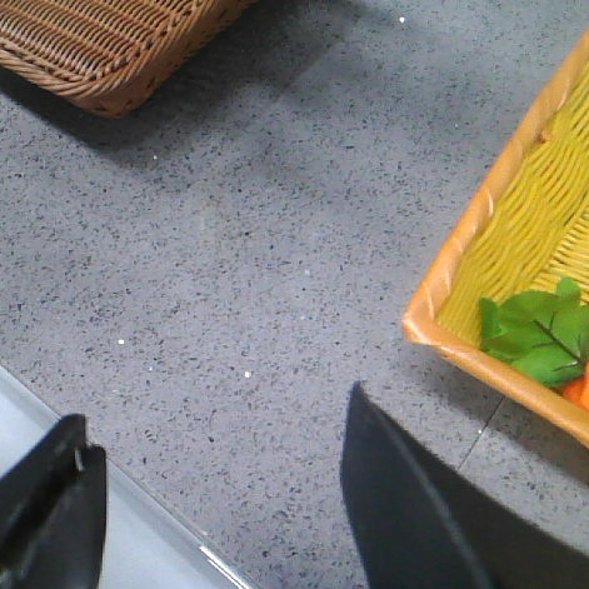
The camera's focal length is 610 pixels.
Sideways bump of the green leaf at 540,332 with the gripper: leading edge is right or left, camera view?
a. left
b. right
b

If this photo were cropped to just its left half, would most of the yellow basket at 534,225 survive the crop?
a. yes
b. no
b

